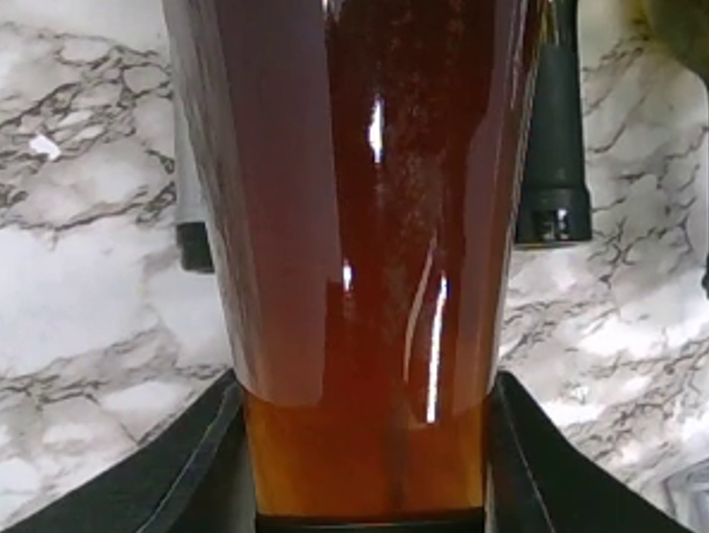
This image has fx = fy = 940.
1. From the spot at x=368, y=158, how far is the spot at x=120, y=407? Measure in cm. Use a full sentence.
The direct distance between the spot at x=368, y=158 and the spot at x=120, y=407 works out to 18.7cm.
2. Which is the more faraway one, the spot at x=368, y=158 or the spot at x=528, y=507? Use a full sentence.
Of the spot at x=368, y=158 and the spot at x=528, y=507, the camera is farther from the spot at x=368, y=158.
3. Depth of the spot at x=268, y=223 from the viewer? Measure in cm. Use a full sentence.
From where the picture was taken, the spot at x=268, y=223 is about 11.6cm away.
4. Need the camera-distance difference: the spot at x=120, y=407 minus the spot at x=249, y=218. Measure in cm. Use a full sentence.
Seen from the camera, the spot at x=120, y=407 lies further off than the spot at x=249, y=218 by about 16.0cm.
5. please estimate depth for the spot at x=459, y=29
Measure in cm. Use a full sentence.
The spot at x=459, y=29 lies at roughly 11.3cm from the camera.
